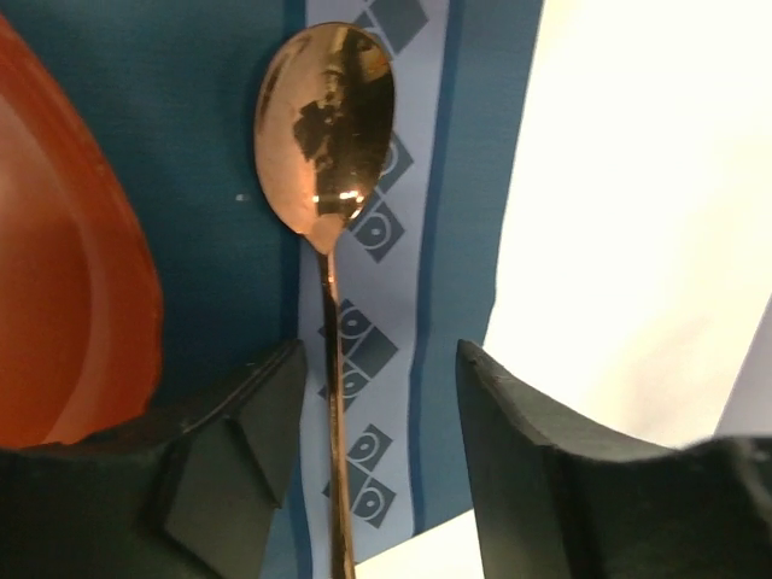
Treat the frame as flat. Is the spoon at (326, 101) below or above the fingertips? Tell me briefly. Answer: The spoon at (326, 101) appears above the fingertips in the frame.
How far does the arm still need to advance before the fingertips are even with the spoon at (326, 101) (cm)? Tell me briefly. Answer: It's 2.9 centimeters.
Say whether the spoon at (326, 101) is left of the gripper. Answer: Yes.
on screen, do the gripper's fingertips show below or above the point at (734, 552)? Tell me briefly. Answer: The gripper's fingertips appear above the point at (734, 552) in the image.
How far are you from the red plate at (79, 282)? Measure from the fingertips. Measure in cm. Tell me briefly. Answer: Distance is 8.1 centimeters.
